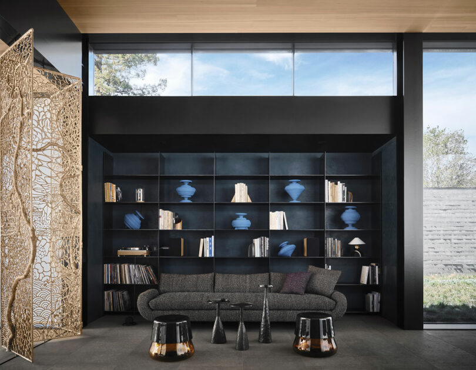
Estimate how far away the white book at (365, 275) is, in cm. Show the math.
Opposite edges: (366, 265), (363, 284)
Physical span: about 31.1 cm
Span in the image = sqrt((366 - 363)^2 + (284 - 265)^2) = 19 px
Focal length: about 430 px
Depth = focal length * physical span / span in the image = 430 * 31.1 / 19 = 703.8 cm
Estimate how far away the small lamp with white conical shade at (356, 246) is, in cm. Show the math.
Opposite edges: (348, 243), (361, 256)
Physical span: about 31.4 cm
Span in the image = sqrt((361 - 348)^2 + (256 - 243)^2) = 18 px
Depth = focal length * physical span / span in the image = 430 * 31.4 / 18 = 750.1 cm
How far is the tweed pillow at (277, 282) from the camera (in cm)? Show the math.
Opposite edges: (278, 272), (278, 292)
Physical span: about 30.8 cm
Span in the image = 292 - 272 = 20 px
Depth = focal length * physical span / span in the image = 430 * 30.8 / 20 = 662.2 cm
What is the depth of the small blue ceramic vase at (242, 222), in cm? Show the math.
Opposite edges: (231, 222), (251, 222)
Physical span: about 32.7 cm
Span in the image = 251 - 231 = 20 px
Depth = focal length * physical span / span in the image = 430 * 32.7 / 20 = 703.1 cm
